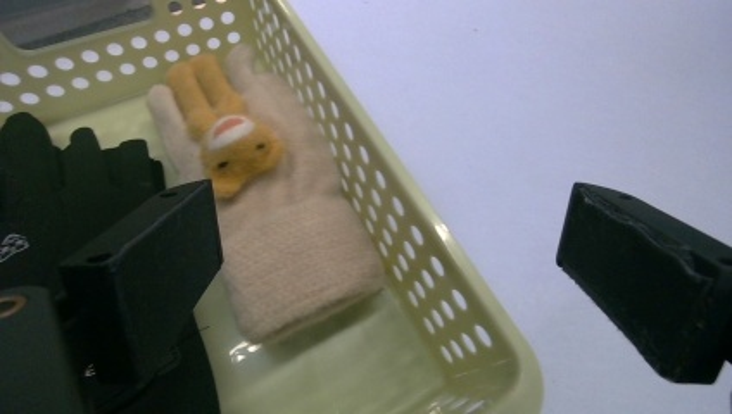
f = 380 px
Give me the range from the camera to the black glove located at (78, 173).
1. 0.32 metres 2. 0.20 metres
2
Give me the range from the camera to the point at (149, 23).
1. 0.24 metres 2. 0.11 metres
1
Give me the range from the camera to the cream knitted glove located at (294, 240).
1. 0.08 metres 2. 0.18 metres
2
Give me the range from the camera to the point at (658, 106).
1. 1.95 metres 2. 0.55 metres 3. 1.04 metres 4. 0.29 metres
4
